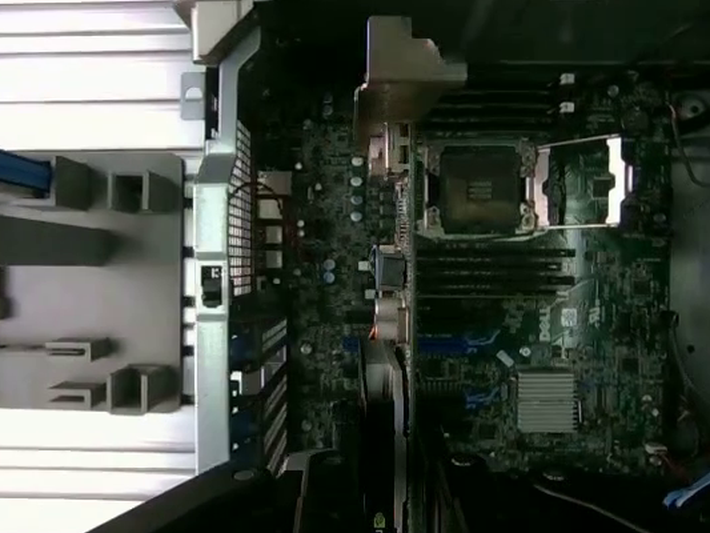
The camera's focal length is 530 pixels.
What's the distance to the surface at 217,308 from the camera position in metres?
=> 0.252 metres.
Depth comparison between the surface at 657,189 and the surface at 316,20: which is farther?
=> The surface at 657,189.
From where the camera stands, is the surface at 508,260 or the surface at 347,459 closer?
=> The surface at 347,459.
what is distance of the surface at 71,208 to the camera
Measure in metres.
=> 0.399 metres.
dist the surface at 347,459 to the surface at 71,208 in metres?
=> 0.369 metres.
